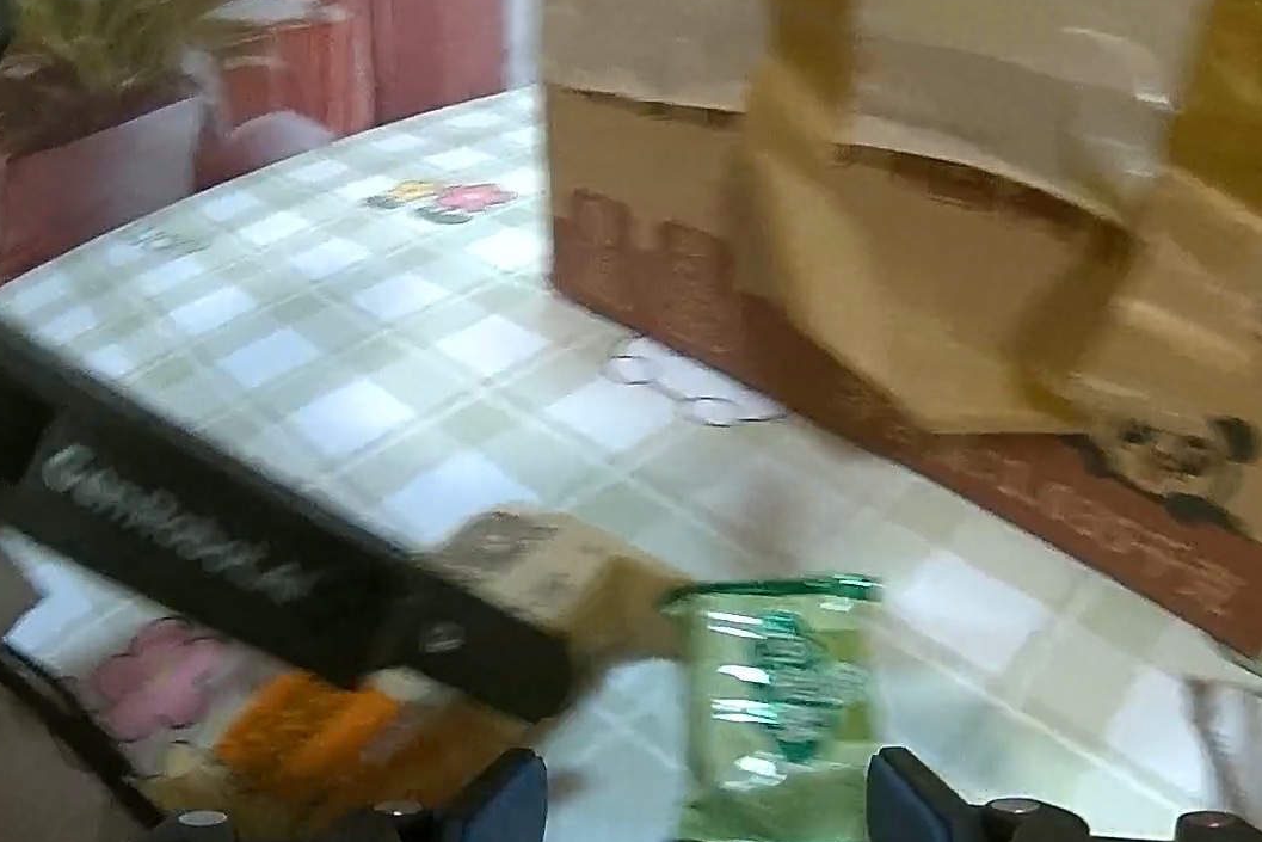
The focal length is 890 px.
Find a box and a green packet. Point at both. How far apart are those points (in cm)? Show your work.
Box: pixel (1010, 176), depth ≈ 18.6 cm
Green packet: pixel (781, 713), depth ≈ 17.9 cm
Offset in the image plane ≈ 13.2 cm
Depth offset = 18.6 - 17.9 = 0.7 cm
Distance = √(offset in the image plane² + depth offset²) = √(13.2² + 0.7²) = 13.2 cm
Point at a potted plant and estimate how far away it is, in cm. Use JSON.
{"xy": [112, 69], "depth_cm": 41.6}
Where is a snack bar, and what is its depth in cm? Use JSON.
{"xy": [519, 558], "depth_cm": 19.4}
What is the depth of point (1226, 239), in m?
0.159
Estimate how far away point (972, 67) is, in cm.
17.8
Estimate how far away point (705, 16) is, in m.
0.219
